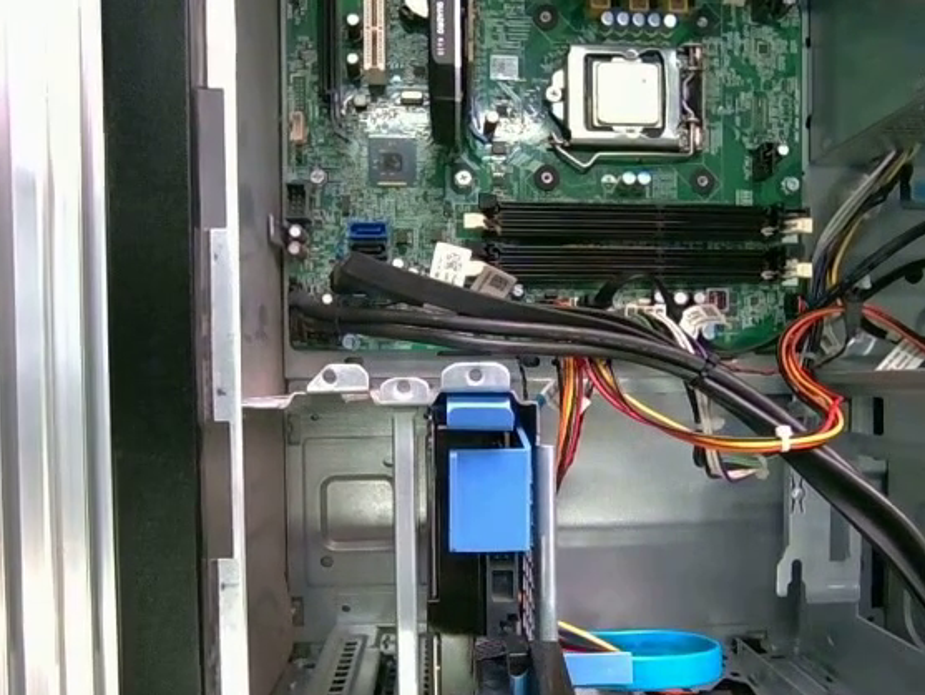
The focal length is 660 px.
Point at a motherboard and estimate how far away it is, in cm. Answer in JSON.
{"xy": [558, 150], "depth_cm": 30.8}
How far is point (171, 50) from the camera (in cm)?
14.5
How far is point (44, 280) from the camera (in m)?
0.31
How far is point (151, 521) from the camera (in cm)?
14.7
